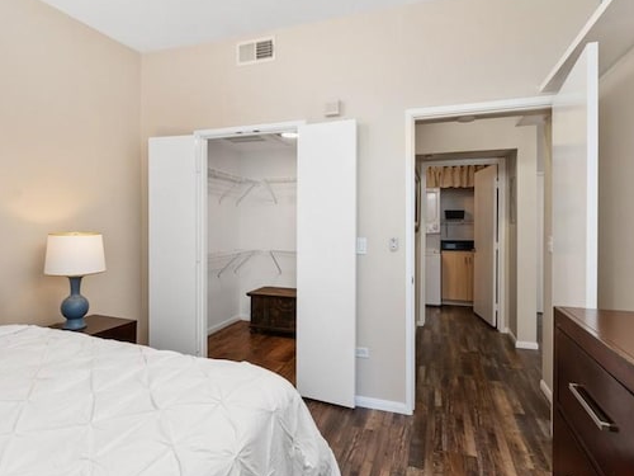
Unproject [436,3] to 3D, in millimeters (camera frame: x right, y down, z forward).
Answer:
(806, -1588, 2563)

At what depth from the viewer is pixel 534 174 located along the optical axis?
405 cm

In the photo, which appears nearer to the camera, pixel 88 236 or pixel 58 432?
pixel 58 432

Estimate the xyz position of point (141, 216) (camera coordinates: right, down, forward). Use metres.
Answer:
(-1.62, -0.20, 3.40)

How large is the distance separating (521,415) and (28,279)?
3.46 meters

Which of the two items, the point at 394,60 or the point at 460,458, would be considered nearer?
the point at 460,458

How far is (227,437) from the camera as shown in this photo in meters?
1.07

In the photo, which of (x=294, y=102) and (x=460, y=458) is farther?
(x=294, y=102)

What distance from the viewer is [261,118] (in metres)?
2.99

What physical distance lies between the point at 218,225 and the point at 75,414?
142 inches

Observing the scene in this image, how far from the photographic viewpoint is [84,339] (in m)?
1.87

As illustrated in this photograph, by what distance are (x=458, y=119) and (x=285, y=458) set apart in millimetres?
2433

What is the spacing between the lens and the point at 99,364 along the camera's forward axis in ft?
4.98

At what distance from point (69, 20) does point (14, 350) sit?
7.85 feet

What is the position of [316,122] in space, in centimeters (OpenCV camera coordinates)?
(-1, -88, 284)

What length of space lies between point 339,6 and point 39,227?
259 cm

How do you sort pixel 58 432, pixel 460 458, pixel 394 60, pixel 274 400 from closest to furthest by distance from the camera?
pixel 58 432 < pixel 274 400 < pixel 460 458 < pixel 394 60

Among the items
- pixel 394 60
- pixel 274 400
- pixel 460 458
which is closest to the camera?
pixel 274 400

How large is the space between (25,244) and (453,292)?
18.4 ft

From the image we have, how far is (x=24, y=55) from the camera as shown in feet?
7.86

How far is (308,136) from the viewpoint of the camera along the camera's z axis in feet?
9.03

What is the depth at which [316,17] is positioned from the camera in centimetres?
276

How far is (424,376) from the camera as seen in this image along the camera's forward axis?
328 centimetres
